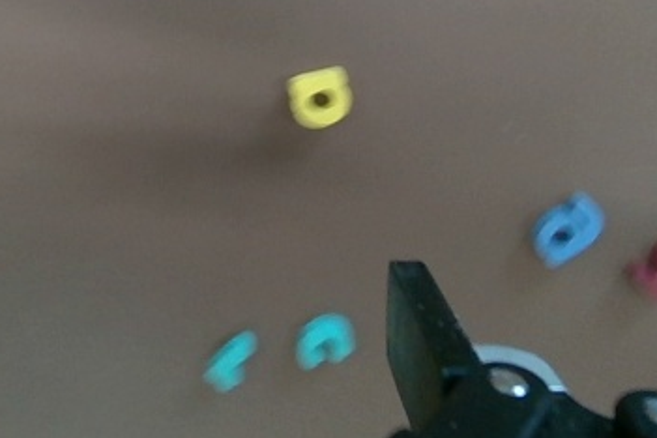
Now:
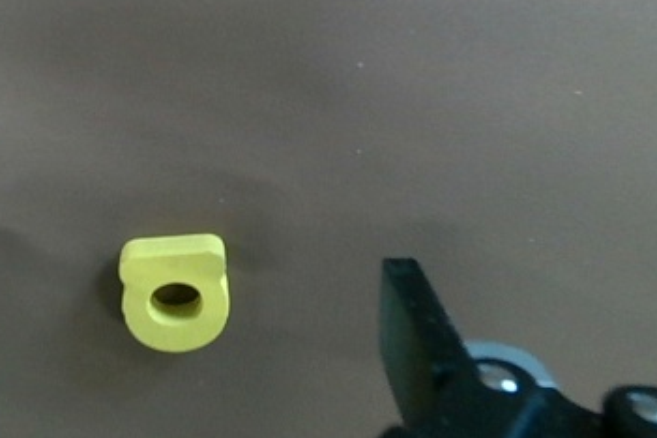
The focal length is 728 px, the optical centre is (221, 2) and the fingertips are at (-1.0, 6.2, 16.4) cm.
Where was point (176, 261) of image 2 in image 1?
[319, 82]
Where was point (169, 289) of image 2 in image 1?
[317, 95]
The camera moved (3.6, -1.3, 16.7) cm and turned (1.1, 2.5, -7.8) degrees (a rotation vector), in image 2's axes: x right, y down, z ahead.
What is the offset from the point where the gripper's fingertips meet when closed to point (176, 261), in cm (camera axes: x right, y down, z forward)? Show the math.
Match in image 1: (319, 82)
Lens distortion: small
With the camera's turn undone = (319, 82) rotated by (-1.1, -2.5, 7.8) degrees = (274, 106)
Shift in y = 106 − 261 = -155 px
Pixels from centre = 106 − 2 = 104 px
Depth = (focal length × move down − pixels from centre × move ahead) / shift = (728 × (-1.3) − 104 × 16.7) / (-155) = (-946.4 − 1736.8) / (-155) = -2683.2 / (-155) = 17.3 cm
Right of the camera = (x − centre x) × depth / focal length = (176 − 221) × 17.3 / 728 = -1.1 cm
Down from the camera = (y − centre y) × depth / focal length = (261 − 2) × 17.3 / 728 = 6.2 cm
Offset = (right, down, depth) − fingertips = (-1.1, 6.2, 17.3) − (-1.0, 6.2, 16.4) = (-0.1, 0.0, 0.9) cm
Is that point where the fingertips would close? maybe
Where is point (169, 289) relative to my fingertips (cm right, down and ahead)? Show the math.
Match in image 1: (317, 95)
Lens distortion: small
With the camera's turn undone = (317, 95) rotated by (-1.1, -2.5, 7.8) degrees = (271, 119)
Shift in y = 119 − 289 = -170 px
Pixels from centre = 119 − 2 = 117 px
Depth = (focal length × move down − pixels from centre × move ahead) / shift = (728 × (-1.3) − 117 × 16.7) / (-170) = (-946.4 − 1953.9) / (-170) = -2900.3 / (-170) = 17.1 cm
Right of the camera = (x − centre x) × depth / focal length = (169 − 221) × 17.1 / 728 = -1.2 cm
Down from the camera = (y − centre y) × depth / focal length = (289 − 2) × 17.1 / 728 = 6.7 cm
Offset = (right, down, depth) − fingertips = (-1.2, 6.7, 17.1) − (-1.0, 6.2, 16.4) = (-0.2, 0.5, 0.7) cm
Is that point where the fingertips would close? maybe
